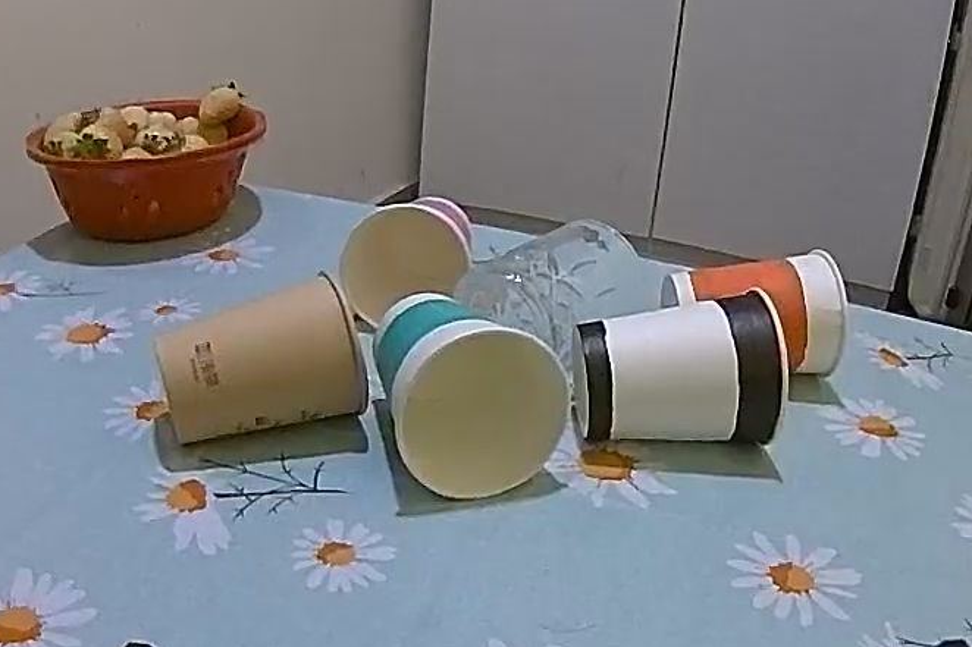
To set a block down between the brown cup located at (267, 363) and the teal-banded cup located at (472, 389) in the image, which side of the teal-banded cup located at (472, 389) should it go on, right or left?
left

If the right half of the photo were blacked out, could you still see the brown cup located at (267, 363)?
yes

